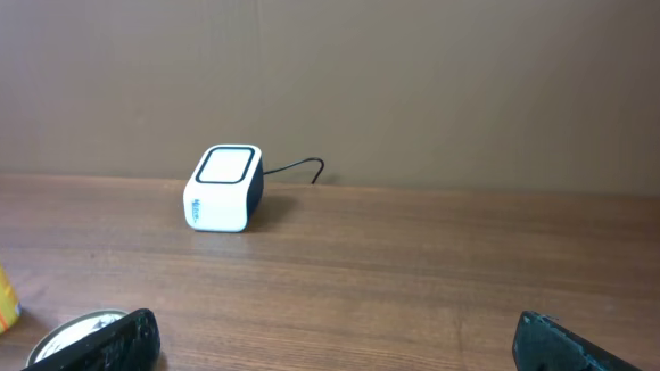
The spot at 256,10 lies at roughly 57.1 cm from the camera.
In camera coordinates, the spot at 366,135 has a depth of 62.2 cm.
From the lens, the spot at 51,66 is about 65.8 cm away.
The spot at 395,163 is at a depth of 63.3 cm.
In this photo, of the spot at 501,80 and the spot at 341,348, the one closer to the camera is the spot at 341,348.
